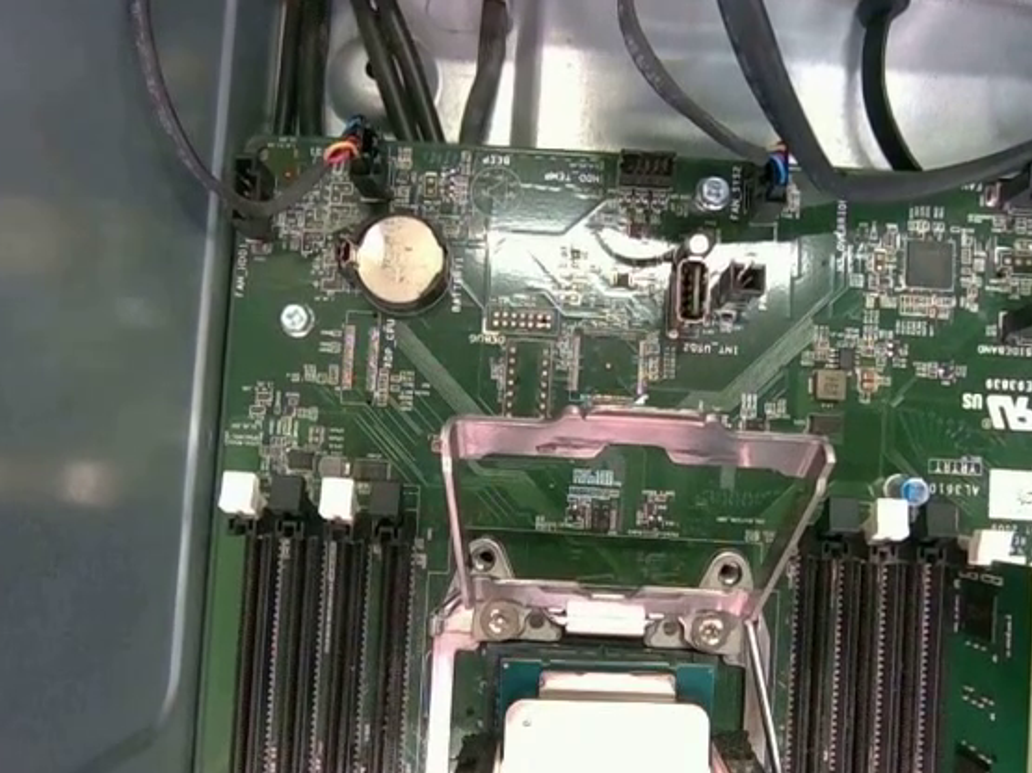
Query: How far away from the viewer does the motherboard sit?
Result: 17.0 cm
Query: Before I do anything, I need to know how wide the small square chip at (926,259) is.
Result: 1.1 cm
